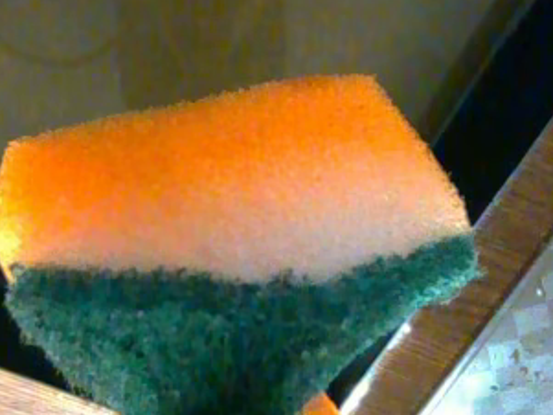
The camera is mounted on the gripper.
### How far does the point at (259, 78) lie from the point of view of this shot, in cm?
18.9 cm

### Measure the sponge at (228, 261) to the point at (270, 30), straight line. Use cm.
13.6 cm

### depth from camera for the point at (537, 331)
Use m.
0.249 m

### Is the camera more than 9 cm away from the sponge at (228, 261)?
no

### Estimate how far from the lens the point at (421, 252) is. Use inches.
2.5 in

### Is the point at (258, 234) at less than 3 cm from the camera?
no

